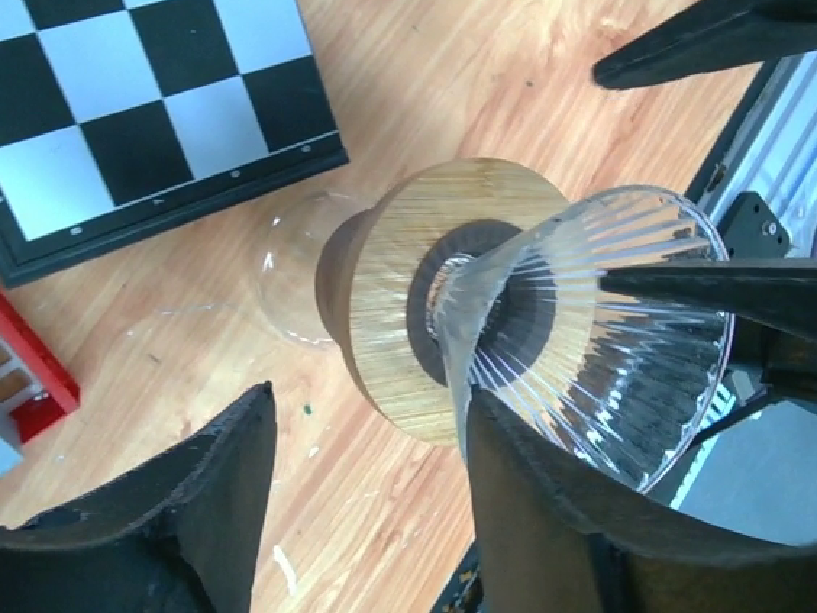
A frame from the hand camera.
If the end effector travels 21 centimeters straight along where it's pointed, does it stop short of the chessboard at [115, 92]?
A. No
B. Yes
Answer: A
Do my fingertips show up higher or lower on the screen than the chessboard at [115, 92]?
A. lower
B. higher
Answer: A
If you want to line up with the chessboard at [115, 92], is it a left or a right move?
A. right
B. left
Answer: B
